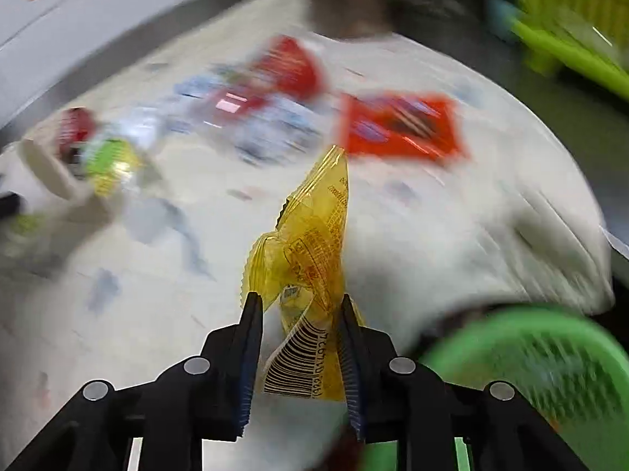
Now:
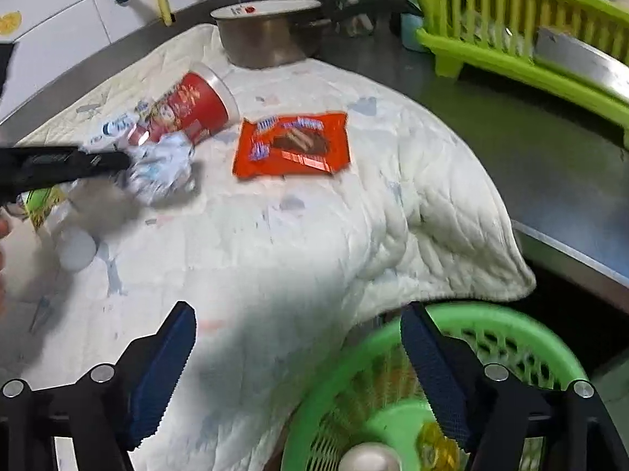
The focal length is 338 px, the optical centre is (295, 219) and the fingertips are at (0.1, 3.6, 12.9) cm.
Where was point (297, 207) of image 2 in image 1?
[405, 195]
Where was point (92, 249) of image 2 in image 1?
[168, 221]
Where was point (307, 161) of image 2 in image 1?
[417, 146]
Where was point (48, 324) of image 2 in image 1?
[112, 303]
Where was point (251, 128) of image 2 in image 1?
[355, 104]
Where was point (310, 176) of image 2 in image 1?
[417, 162]
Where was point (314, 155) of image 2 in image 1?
[424, 142]
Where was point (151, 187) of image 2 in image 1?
[246, 156]
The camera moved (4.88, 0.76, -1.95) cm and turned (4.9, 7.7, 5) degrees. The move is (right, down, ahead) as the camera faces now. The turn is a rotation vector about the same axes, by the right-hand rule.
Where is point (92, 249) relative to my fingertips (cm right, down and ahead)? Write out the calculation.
Same point in image 1: (168, 221)
Lens distortion: too large to triangulate
Estimated depth: about 28.5 cm
Right of the camera: about -19.7 cm
Down from the camera: about 3.0 cm
From the fingertips = (right, down, depth) - fingertips = (-19.7, 3.0, 28.5) - (0.1, 3.6, 12.9) = (-19.8, -0.6, 15.6) cm
Is that point where the fingertips would close? no
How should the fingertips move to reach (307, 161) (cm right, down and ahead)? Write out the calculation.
Same point in image 1: (417, 146)
Lens distortion: too large to triangulate
Estimated depth: about 28.7 cm
Right of the camera = (x - centre x) * depth / focal length = (307 - 295) * 28.7 / 338 = 1.0 cm
Down from the camera = (y - centre y) * depth / focal length = (161 - 219) * 28.7 / 338 = -4.9 cm
From the fingertips = (right, down, depth) - fingertips = (1.0, -4.9, 28.7) - (0.1, 3.6, 12.9) = (0.9, -8.5, 15.8) cm
Is that point where the fingertips would close? no
